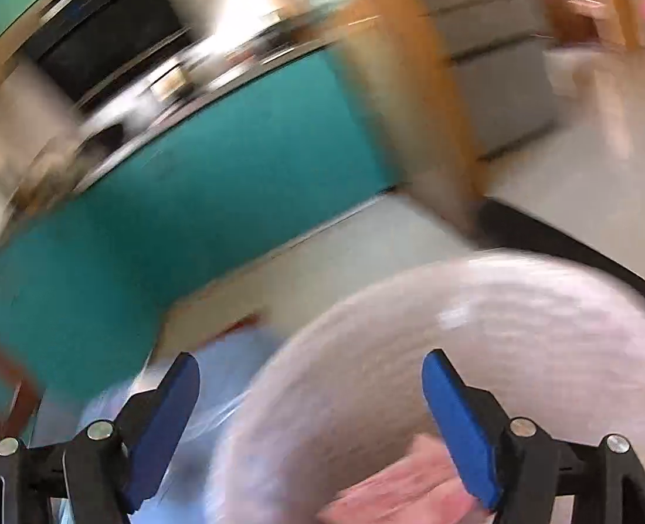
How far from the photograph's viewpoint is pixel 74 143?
1635 mm

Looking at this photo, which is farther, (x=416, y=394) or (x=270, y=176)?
(x=270, y=176)

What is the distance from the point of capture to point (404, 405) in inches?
11.41

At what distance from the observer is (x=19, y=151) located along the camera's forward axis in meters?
1.573

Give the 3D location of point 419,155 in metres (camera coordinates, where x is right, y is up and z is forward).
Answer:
(0.330, 0.361, 1.157)

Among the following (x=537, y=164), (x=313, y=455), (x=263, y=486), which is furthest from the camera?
(x=537, y=164)

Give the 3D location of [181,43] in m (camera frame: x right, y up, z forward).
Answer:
(-0.743, 1.164, 1.554)

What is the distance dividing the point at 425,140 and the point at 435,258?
0.374 m

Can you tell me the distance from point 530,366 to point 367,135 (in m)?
1.427

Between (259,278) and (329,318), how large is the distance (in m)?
1.307

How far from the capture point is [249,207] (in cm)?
154.1

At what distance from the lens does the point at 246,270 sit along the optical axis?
166.5cm

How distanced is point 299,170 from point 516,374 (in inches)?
54.28

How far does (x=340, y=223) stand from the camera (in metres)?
1.650

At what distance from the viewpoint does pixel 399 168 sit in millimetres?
1444

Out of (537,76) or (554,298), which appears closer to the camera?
(554,298)

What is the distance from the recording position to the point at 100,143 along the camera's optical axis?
1.406m

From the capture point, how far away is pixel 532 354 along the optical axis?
0.246 m

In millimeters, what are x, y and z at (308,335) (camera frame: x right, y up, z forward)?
(-11, -57, 277)

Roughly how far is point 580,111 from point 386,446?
7.082ft

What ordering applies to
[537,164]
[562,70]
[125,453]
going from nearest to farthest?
1. [125,453]
2. [537,164]
3. [562,70]

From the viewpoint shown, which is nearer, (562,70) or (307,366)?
(307,366)

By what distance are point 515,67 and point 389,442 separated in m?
1.695
